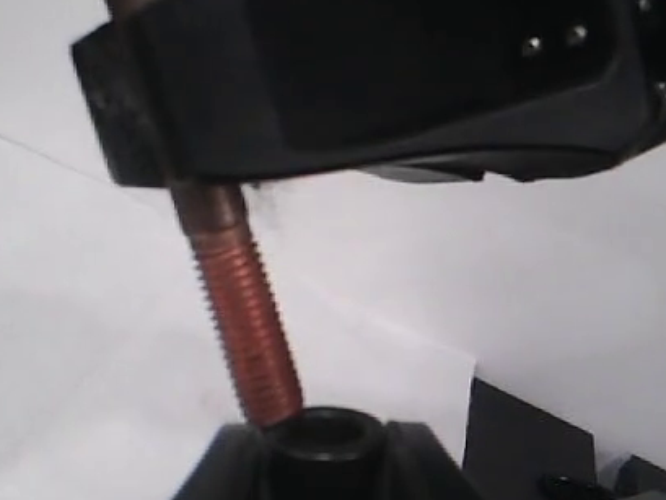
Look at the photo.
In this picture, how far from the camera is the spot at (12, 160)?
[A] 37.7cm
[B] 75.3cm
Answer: [B]
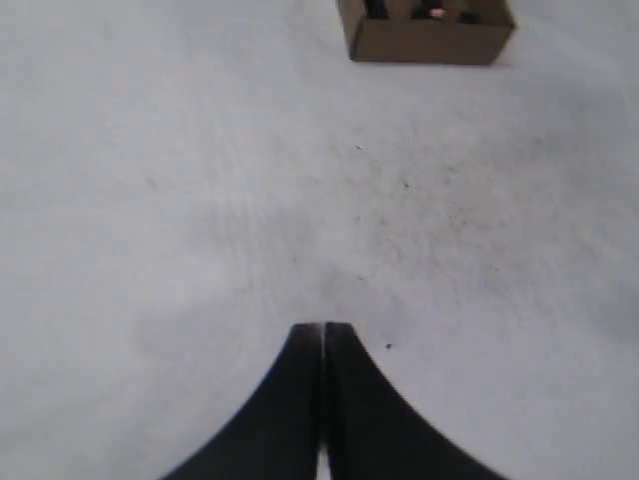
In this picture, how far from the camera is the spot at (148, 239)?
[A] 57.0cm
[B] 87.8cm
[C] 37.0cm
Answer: [C]
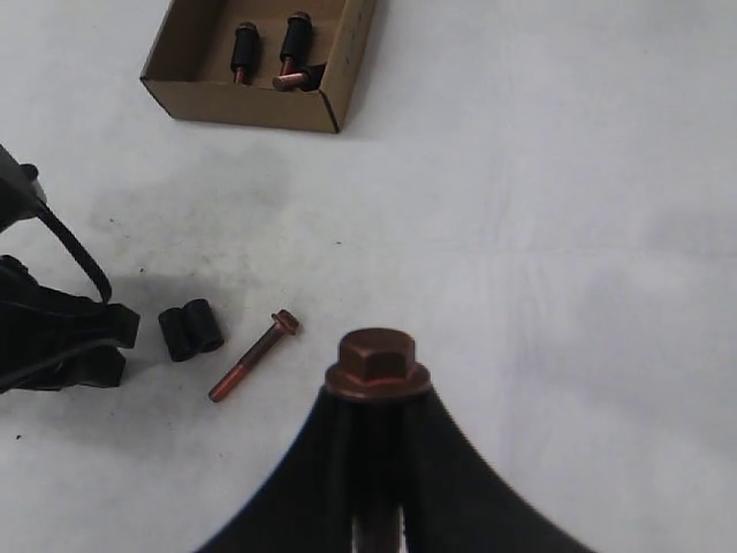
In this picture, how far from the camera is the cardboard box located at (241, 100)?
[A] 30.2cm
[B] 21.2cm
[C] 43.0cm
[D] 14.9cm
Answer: [C]
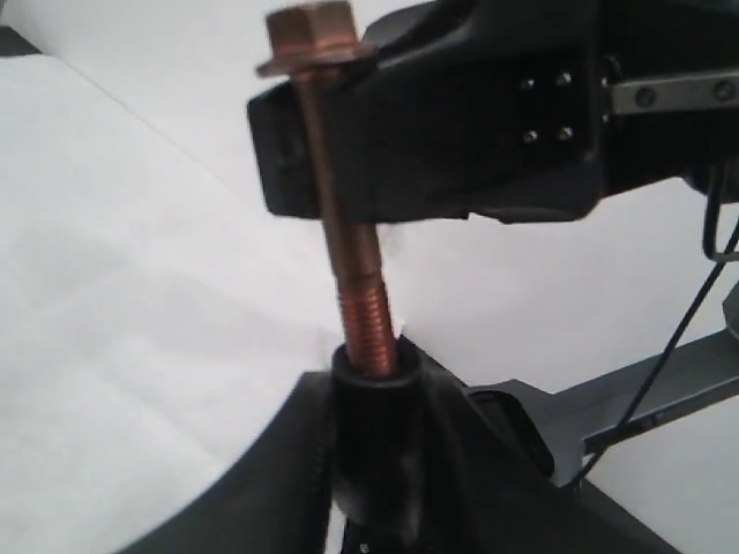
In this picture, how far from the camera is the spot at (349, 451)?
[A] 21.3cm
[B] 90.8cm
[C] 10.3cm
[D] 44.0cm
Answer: [C]
